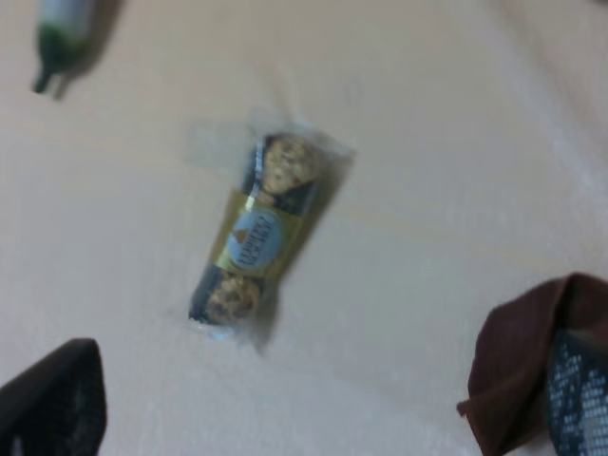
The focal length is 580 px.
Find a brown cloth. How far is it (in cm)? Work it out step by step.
Location: (503, 408)
Edges: (474, 433), (583, 276)
Apparent size = √((583 - 474)² + (433 - 276)²) = 191 px
Actual size ≈ 10.1 cm
Distance from the camera = focal length · actual size / apparent size = 580 · 10.1 / 191 = 30.7 cm
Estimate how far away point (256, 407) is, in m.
0.356
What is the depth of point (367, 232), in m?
0.337
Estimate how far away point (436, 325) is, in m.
0.330
